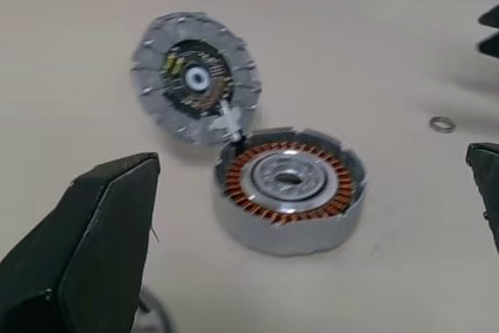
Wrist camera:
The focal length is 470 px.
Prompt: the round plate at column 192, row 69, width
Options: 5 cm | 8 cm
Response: 8 cm

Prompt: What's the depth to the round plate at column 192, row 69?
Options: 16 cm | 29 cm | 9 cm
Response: 29 cm

